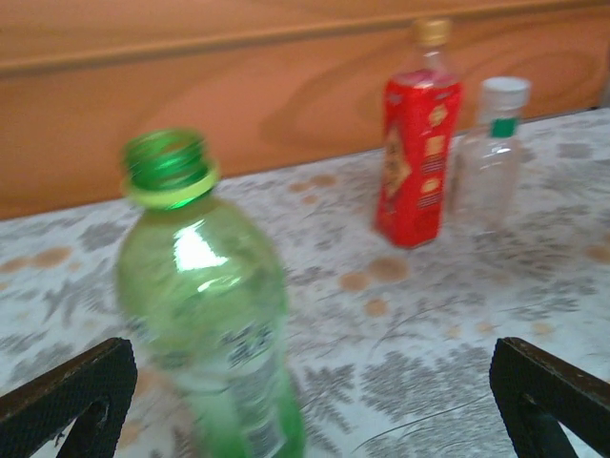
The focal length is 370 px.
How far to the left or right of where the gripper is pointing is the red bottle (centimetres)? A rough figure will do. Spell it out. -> right: ten centimetres
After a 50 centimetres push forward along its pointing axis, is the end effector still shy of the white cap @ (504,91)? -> no
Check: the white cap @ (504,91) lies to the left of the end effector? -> no
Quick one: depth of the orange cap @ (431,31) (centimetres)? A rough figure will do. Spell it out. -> thirty centimetres
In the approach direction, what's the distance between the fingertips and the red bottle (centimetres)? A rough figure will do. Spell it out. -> twenty-seven centimetres
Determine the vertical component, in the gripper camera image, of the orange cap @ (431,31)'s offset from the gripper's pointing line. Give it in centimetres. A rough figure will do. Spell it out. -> up: eight centimetres
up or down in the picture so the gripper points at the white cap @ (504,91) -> up
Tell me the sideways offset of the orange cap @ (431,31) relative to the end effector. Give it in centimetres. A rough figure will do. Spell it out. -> right: ten centimetres
